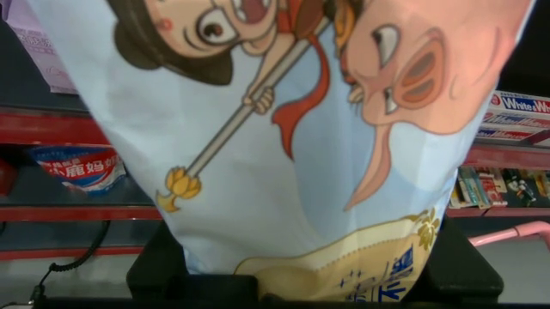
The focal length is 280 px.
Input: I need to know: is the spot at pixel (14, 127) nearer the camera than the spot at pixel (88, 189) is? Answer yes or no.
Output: yes
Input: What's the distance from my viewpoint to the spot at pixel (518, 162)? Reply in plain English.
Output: That's 20.6 inches.
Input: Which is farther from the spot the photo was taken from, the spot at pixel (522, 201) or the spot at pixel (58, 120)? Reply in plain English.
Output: It's the spot at pixel (522, 201).
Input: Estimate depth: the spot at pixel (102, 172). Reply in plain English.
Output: 25.4 inches.
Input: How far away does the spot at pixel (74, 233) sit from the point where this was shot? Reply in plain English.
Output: Somewhere near 38.3 inches.
